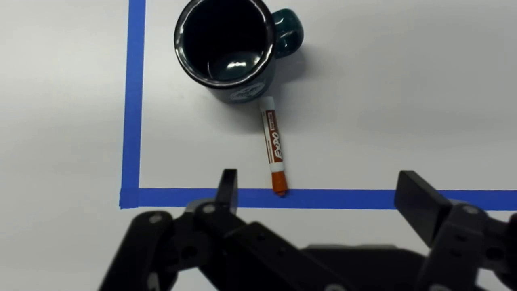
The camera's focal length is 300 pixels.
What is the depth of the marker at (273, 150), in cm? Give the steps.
Actual size: about 12.6 cm
Edge pixels: (265, 96), (281, 196)
Apparent size = sqrt((281 - 265)^2 + (196 - 96)^2) = 101 px
Distance from the camera = focal length * actual size / apparent size = 300 * 12.6 / 101 = 37.4 cm
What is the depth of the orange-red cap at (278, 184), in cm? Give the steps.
Actual size: about 3.0 cm
Edge pixels: (276, 171), (281, 195)
Apparent size = sqrt((281 - 276)^2 + (195 - 171)^2) = 25 px
Distance from the camera = focal length * actual size / apparent size = 300 * 3.0 / 25 = 36.0 cm
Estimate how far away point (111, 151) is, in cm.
39.3
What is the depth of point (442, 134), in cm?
35.8
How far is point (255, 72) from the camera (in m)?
0.28
